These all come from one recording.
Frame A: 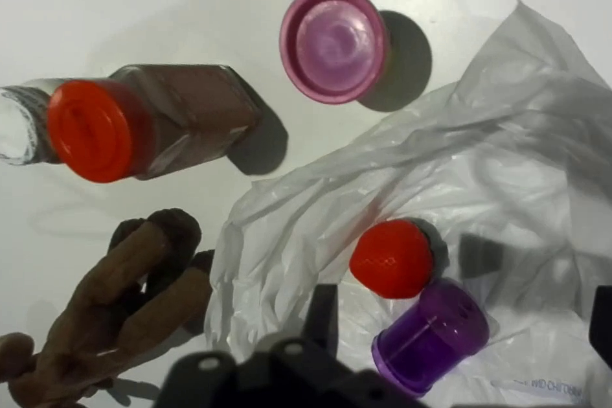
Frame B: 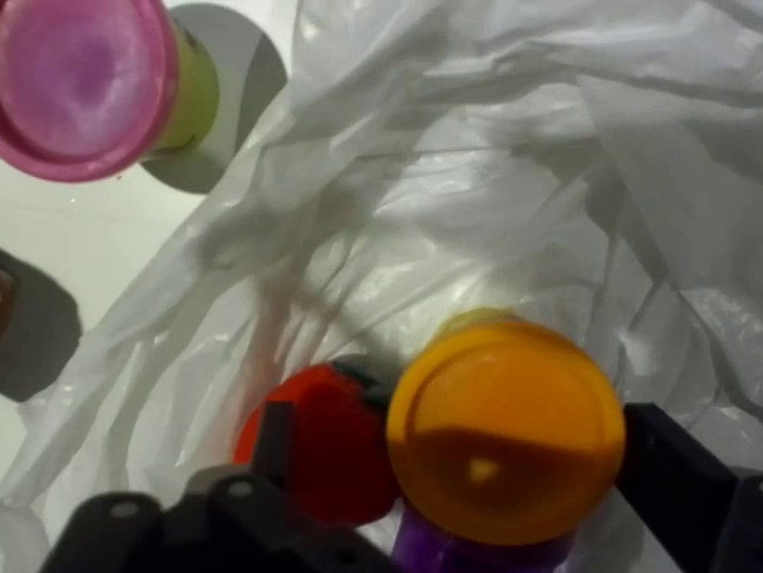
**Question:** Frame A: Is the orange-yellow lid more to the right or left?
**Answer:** Left

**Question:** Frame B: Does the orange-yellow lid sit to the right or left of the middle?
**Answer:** Right

